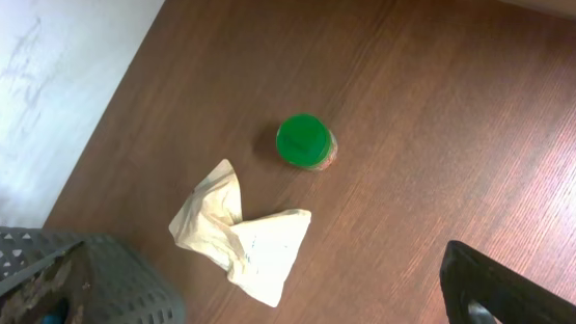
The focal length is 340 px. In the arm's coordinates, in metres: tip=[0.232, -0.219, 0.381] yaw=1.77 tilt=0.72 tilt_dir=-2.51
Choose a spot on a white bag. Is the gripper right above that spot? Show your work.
White bag: pixel (253, 246)
Where the gripper would land: (373, 220)
Gap right in the picture ≈ -0.154 m
Gap up in the picture ≈ -0.035 m
Picture right, in the arm's axes = (cos(yaw), sin(yaw)) = (cos(1.77), sin(1.77)) = (-0.198, 0.980)
Picture up, in the arm's axes = (-sin(yaw), cos(yaw)) = (-0.980, -0.198)
Move = gap right × picture right + gap up × picture up = -0.154 × (-0.198, 0.980) + (-0.035) × (-0.980, -0.198) = (0.065, -0.144) m
Target = tip + move = (0.232, -0.219) + (0.065, -0.144) = (0.297, -0.363) m
Distance to move = √(0.065² + (-0.144)²) = 0.158 m
Lined up (within 0.02 m)? 0.158 ≥ 0.02, so no
